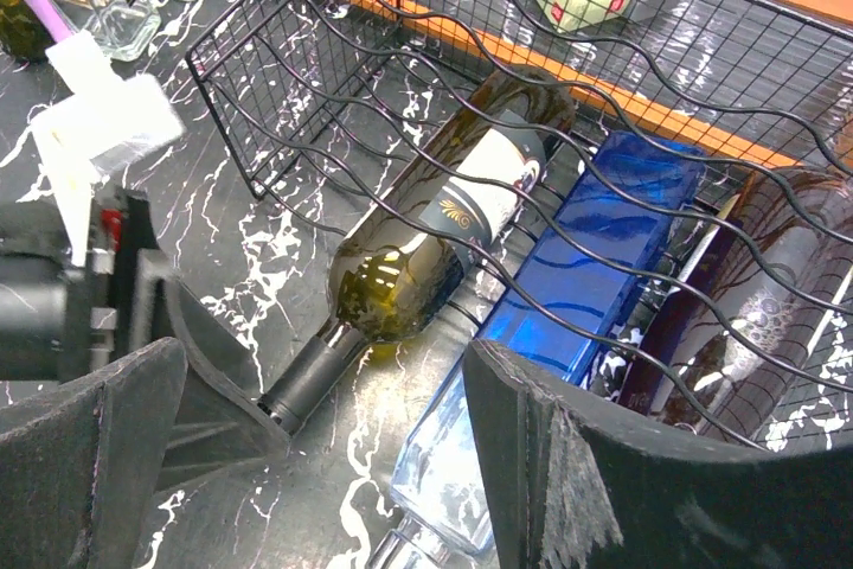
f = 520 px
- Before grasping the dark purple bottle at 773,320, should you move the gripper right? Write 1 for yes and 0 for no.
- 1
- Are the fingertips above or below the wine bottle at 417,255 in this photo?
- The fingertips appear below the wine bottle at 417,255 in the photo.
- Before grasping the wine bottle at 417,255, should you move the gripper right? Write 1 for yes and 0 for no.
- 1
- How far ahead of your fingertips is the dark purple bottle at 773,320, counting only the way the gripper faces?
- 7.8 centimeters in the pointing direction.
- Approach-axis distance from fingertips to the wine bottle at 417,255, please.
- 12.2 centimeters ahead.
